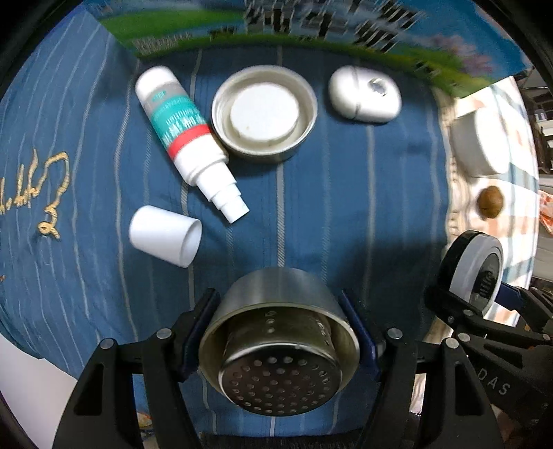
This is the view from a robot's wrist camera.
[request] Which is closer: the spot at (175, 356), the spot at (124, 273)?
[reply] the spot at (175, 356)
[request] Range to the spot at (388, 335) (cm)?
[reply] 7.1cm
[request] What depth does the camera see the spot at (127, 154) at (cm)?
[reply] 13.2cm
